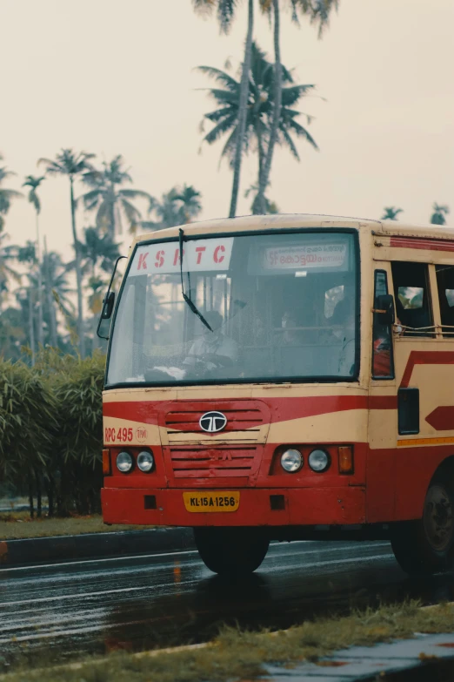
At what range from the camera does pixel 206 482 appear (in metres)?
9.77

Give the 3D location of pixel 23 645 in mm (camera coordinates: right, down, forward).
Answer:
(-1211, 1807, 7875)

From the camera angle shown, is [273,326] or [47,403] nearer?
[273,326]

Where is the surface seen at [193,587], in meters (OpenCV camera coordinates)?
(-0.27, 1.99, 10.73)

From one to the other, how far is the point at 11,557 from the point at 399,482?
5.46m

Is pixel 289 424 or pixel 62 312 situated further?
pixel 62 312

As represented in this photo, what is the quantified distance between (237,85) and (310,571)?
46985mm

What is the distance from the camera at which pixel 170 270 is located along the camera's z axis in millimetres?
10633

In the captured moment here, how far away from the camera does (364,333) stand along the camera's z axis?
9812mm

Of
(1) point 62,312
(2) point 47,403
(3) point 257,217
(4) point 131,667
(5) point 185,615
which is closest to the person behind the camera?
(4) point 131,667

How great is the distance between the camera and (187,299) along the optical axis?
408 inches

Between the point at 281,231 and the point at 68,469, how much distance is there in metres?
8.35

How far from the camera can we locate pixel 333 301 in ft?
32.7

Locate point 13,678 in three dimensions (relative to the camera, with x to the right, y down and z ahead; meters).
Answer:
(-0.99, 1.55, 6.13)

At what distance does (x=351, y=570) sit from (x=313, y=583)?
3.48ft

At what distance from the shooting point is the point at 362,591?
395 inches

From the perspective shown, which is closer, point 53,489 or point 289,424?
point 289,424

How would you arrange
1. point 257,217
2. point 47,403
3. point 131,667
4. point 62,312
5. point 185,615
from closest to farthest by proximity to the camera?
point 131,667 < point 185,615 < point 257,217 < point 47,403 < point 62,312

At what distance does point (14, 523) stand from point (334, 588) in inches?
287

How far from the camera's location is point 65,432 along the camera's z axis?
17812mm

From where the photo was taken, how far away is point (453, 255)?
11.0 m

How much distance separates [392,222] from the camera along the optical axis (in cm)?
1053

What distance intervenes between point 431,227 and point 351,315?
146 centimetres
